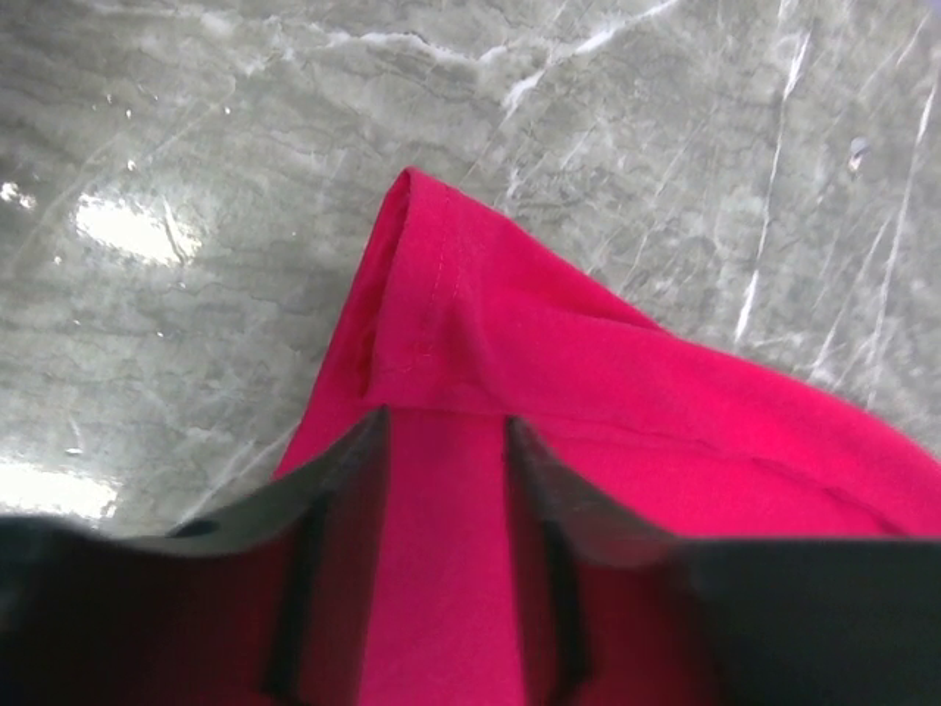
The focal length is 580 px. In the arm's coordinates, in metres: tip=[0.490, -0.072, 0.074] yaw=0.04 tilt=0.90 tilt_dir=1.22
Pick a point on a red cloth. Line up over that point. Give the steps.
Red cloth: pixel (468, 327)
Going straight down, the gripper lands at: (391, 400)
Error right in the image ≈ 0.025 m
Error up in the image ≈ 0.024 m
Image right, in the arm's axes = (cos(yaw), sin(yaw)) = (cos(0.04), sin(0.04)) = (0.999, 0.040)
Image up, in the arm's axes = (-sin(yaw), cos(yaw)) = (-0.040, 0.999)
Move = error right · image right + error up · image up = 0.025 · (0.999, 0.040) + 0.024 · (-0.040, 0.999) = (0.024, 0.025) m
Goal = tip + move = (0.490, -0.072) + (0.024, 0.025) = (0.514, -0.047) m
Length of the move = √(0.024² + 0.025²) = 0.035 m
Lined up before moving (within 0.02 m)? 0.035 ≥ 0.02, so no
